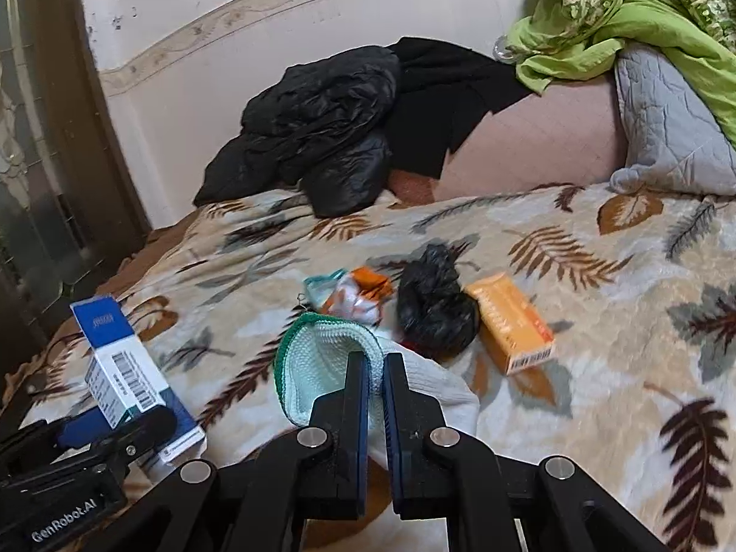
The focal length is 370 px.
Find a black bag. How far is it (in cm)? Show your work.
Position in the image: (433, 302)
Edges: (409, 262), (458, 352)
Size in pixels = sqrt((458 - 409)^2 + (352 - 262)^2) = 102 px
Real size: about 9.1 cm
Distance = focal length * real size / size in pixels = 370 * 9.1 / 102 = 33.0 cm
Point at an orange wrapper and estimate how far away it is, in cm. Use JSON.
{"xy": [357, 296], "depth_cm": 33.3}
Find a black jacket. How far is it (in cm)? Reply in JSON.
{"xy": [327, 132], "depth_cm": 66.4}
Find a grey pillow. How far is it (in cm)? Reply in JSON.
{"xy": [673, 138], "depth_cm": 41.3}
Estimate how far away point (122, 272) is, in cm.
65.9
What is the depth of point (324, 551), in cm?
17.5
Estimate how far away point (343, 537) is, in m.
0.182
